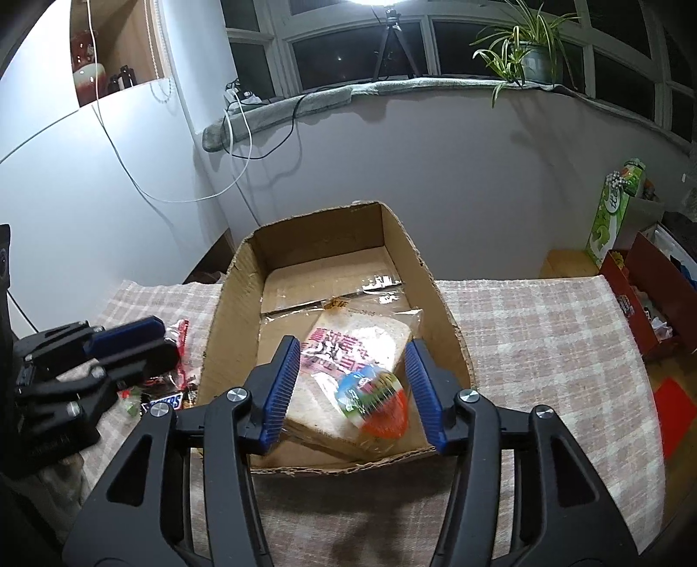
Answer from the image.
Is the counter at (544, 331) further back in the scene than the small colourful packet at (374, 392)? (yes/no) Yes.
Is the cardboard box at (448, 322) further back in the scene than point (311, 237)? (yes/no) No.
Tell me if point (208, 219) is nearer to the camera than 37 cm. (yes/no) No.
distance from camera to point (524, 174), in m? 0.487 m.
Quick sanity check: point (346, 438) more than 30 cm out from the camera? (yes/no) No.
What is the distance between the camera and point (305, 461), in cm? 15.2 cm.
